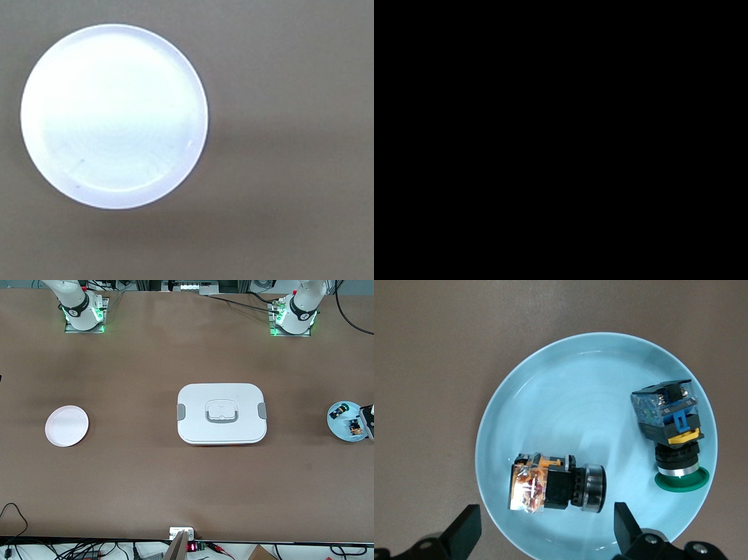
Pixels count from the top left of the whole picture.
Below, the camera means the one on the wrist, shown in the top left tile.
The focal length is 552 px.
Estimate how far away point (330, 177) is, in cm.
57.8
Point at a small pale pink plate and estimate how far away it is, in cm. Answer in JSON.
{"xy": [114, 116], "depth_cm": 55.9}
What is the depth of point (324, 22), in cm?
55.0
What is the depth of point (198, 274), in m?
0.595
